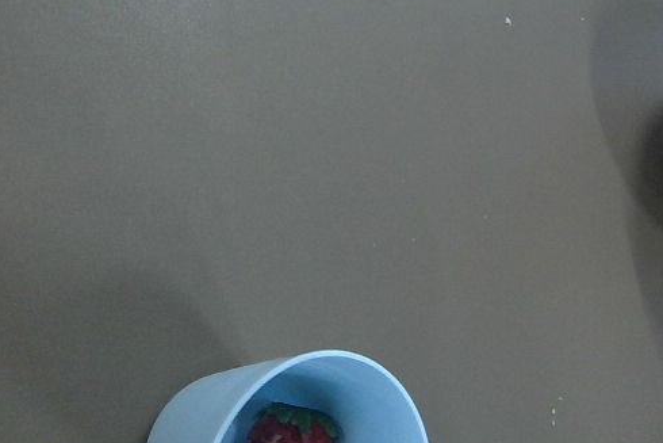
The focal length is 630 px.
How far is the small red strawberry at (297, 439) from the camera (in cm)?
23.1
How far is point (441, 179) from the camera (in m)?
0.343
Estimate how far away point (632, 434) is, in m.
0.383
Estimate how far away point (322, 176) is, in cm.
29.9
